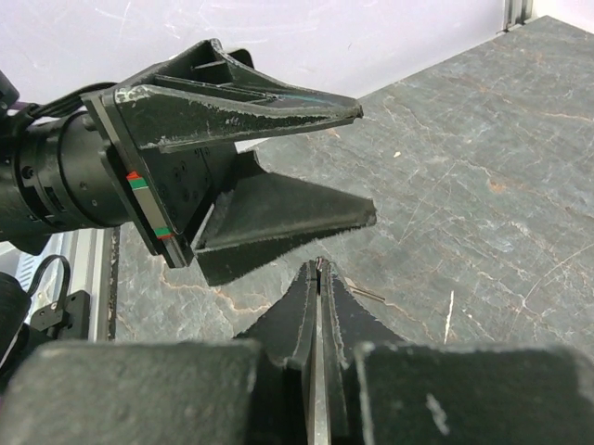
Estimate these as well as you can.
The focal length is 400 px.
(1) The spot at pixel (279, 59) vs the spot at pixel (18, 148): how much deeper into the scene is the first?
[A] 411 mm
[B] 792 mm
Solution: [A] 411 mm
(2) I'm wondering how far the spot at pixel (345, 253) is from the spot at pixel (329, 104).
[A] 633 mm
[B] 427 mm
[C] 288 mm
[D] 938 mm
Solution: [C] 288 mm
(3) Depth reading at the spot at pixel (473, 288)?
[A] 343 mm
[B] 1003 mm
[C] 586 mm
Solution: [A] 343 mm
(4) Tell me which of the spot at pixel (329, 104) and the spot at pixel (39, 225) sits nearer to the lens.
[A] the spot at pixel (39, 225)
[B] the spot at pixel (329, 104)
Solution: [B] the spot at pixel (329, 104)
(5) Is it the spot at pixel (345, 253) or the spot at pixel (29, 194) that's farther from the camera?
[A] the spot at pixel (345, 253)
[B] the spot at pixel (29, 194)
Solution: [A] the spot at pixel (345, 253)
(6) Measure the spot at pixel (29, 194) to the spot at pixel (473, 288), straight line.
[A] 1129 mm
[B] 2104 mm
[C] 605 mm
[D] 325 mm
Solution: [D] 325 mm
